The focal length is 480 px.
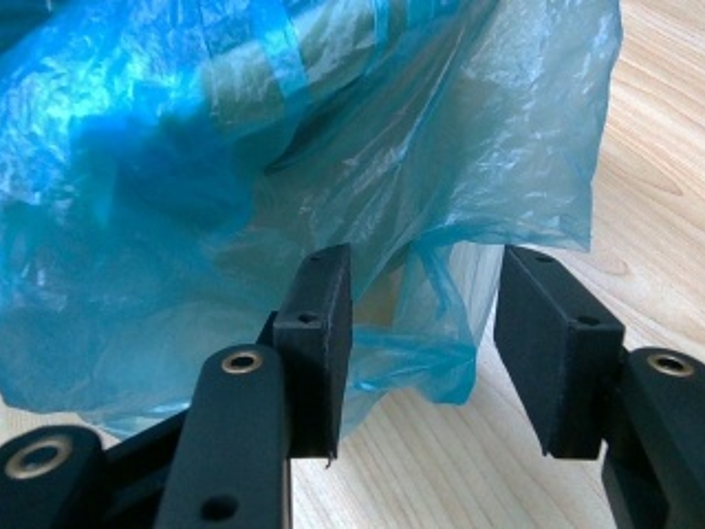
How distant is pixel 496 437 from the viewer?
0.219 m

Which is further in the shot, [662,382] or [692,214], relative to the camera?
[692,214]

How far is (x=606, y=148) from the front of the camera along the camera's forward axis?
291 mm

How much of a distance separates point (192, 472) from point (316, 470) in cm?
19.3

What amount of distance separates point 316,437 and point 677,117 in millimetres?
328

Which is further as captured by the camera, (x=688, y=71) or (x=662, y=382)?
(x=688, y=71)

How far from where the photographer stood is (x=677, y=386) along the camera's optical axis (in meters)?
0.061

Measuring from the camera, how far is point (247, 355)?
0.231 ft

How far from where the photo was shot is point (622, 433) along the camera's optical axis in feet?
0.219

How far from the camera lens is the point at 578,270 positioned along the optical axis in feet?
0.834

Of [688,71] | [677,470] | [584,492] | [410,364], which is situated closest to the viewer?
[677,470]

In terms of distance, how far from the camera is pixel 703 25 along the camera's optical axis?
33.1 centimetres

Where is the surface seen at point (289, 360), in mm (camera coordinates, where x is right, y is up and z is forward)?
(-9, -14, 72)

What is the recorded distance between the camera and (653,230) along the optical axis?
257 millimetres

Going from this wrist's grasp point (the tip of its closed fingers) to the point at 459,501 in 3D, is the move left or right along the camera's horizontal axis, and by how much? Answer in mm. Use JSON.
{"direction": "right", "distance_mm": 32}

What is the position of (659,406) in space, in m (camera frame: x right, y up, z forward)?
(0.038, -0.018, 0.057)

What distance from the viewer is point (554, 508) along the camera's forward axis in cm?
20.0

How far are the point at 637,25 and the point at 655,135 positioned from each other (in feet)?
0.371

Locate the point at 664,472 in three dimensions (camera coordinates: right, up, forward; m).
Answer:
(0.036, -0.024, 0.053)

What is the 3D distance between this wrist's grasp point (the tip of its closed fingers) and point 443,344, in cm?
5.5

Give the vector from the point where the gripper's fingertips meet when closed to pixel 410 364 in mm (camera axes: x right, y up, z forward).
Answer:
(5, -27, 49)

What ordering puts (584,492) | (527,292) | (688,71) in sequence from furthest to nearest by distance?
(688,71) → (584,492) → (527,292)

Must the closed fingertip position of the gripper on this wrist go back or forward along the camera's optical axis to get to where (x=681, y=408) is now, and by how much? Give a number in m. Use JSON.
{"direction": "back", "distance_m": 0.055}

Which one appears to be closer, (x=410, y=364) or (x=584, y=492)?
(x=410, y=364)

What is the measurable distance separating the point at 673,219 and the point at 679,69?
12.9cm

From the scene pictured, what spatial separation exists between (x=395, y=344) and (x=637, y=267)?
16.6 centimetres

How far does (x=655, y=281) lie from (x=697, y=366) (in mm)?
209
